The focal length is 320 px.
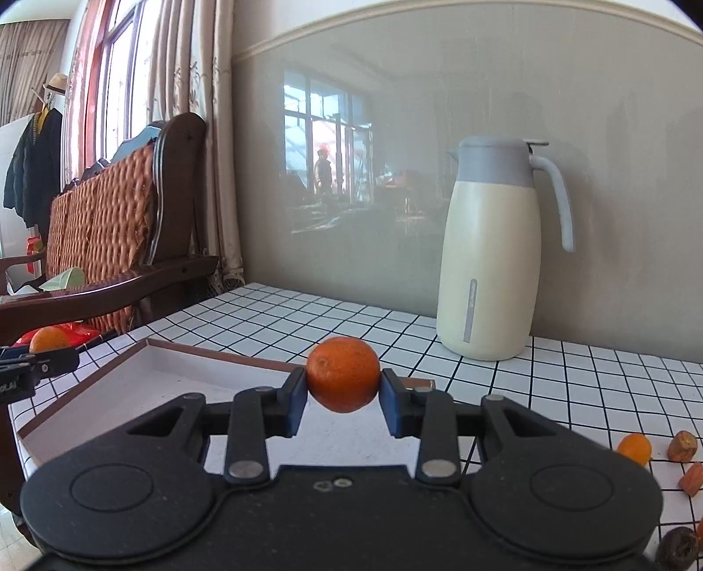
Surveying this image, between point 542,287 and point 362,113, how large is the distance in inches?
16.33

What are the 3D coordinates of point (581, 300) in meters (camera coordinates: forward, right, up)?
(0.403, 0.362, -0.004)

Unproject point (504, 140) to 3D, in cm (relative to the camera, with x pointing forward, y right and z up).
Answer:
(30.4, 17.9, 17.5)

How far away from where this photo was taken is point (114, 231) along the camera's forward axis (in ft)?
2.207

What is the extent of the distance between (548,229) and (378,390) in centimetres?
41.9

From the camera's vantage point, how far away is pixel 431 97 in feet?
1.442

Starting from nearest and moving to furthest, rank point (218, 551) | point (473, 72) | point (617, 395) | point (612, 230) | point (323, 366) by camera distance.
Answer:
point (218, 551) < point (323, 366) < point (617, 395) < point (612, 230) < point (473, 72)

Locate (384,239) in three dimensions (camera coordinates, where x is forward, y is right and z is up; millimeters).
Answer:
(558, 70, 101)

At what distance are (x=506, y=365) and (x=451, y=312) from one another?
9.8 cm

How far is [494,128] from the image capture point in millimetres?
406

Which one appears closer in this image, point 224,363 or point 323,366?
point 323,366

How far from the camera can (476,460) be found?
0.707 feet

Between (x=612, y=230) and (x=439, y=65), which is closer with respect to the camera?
(x=612, y=230)

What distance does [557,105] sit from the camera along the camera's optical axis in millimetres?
341

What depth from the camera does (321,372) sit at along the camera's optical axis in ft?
0.422

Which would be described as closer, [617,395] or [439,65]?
[617,395]

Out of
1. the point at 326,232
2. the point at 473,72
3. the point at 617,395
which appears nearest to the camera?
the point at 617,395

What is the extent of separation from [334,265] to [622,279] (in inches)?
20.12

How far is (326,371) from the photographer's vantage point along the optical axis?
0.418 feet

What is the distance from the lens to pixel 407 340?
0.443m

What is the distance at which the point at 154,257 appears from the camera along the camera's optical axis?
1.960 feet

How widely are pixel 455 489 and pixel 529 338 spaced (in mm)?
452

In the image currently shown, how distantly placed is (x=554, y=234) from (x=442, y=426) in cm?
45.4
